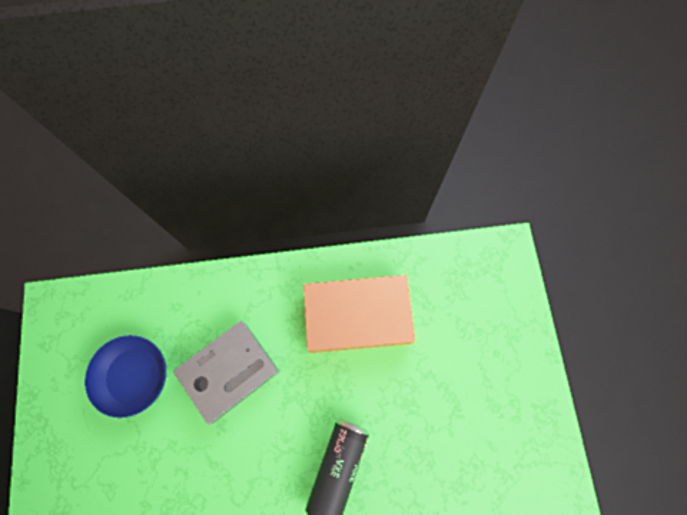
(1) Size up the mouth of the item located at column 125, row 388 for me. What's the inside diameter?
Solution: 11.8 centimetres
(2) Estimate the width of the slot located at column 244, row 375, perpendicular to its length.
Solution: 1.5 centimetres
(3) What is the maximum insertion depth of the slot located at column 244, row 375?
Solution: 1.1 centimetres
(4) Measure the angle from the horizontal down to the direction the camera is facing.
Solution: 74°
